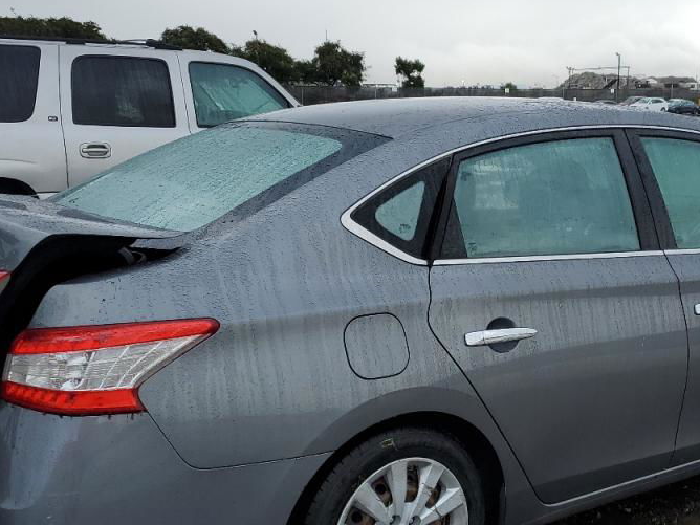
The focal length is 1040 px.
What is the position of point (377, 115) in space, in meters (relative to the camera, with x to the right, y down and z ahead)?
(0.10, -0.48, 3.50)

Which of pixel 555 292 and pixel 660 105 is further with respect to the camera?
pixel 660 105

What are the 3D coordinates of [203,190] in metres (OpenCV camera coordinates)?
(-0.45, -0.22, 3.30)

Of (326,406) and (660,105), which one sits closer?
(326,406)

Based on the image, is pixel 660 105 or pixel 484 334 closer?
pixel 484 334

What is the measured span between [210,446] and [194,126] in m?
6.00

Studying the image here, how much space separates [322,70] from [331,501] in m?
61.5

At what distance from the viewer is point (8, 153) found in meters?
7.60

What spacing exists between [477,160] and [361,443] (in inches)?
39.2

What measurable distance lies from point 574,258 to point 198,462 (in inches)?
57.2

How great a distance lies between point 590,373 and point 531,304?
1.10 feet

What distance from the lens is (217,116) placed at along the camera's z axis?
8596 millimetres

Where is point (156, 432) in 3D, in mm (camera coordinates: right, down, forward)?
(-474, 420, 2581)

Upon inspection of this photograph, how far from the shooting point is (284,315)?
9.08 ft

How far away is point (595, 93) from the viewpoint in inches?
2832

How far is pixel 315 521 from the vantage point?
111 inches

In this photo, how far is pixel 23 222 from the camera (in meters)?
2.92

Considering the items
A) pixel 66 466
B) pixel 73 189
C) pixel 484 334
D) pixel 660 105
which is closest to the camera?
pixel 66 466

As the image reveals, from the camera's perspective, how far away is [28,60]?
7.90m

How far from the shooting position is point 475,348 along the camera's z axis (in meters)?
3.06

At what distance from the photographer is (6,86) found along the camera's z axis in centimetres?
778

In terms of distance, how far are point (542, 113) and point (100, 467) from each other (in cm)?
191

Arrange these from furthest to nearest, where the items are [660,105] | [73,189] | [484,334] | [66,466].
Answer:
[660,105] → [73,189] → [484,334] → [66,466]
